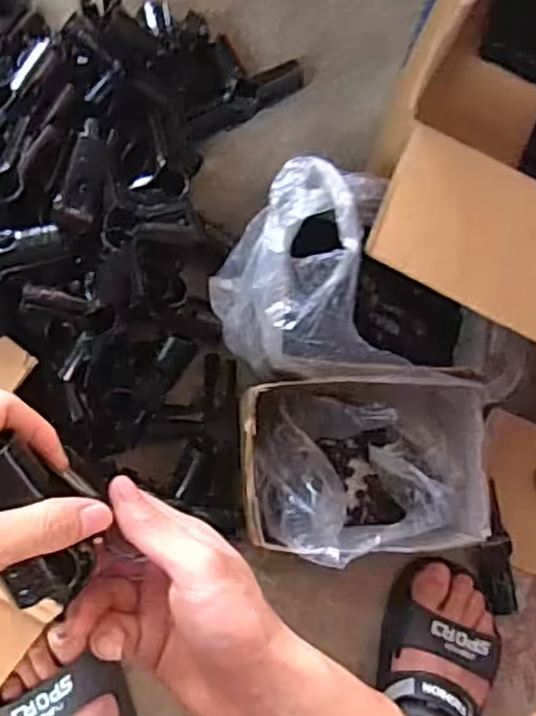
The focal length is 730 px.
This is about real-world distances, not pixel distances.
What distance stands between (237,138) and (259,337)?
0.230 m

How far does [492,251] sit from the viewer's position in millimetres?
617

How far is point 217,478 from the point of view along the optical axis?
0.677 meters

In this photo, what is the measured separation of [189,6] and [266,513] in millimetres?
530

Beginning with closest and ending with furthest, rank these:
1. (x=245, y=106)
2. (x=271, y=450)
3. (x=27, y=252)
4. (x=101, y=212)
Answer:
(x=27, y=252), (x=101, y=212), (x=271, y=450), (x=245, y=106)

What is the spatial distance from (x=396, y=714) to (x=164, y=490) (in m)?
0.337

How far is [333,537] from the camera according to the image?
2.030 ft

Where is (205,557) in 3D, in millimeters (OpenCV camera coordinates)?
(-31, 97, 354)

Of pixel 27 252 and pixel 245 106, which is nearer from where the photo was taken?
pixel 27 252

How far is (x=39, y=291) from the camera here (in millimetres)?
538

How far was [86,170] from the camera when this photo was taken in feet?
1.883

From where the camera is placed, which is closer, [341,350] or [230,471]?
[341,350]

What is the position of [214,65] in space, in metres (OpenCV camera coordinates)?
(-0.055, -0.296, 0.738)

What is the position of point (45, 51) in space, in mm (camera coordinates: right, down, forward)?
(-190, -262, 613)

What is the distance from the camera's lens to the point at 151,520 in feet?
1.185

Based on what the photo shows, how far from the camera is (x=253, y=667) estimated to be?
34.5 centimetres

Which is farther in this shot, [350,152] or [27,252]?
[350,152]

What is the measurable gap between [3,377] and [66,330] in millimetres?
61

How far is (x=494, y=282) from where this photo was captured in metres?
0.613

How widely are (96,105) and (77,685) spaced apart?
50.9cm

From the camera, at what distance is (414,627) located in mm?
669

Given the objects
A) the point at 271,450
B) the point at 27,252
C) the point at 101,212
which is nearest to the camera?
the point at 27,252

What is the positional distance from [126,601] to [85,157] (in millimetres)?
349
